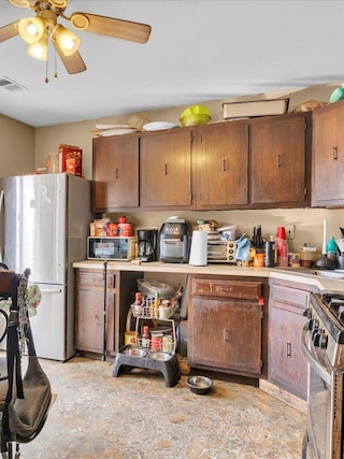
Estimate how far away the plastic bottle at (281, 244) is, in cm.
279.9
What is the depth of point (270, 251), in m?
2.748
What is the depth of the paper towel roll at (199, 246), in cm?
284.4
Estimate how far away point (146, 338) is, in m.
2.945
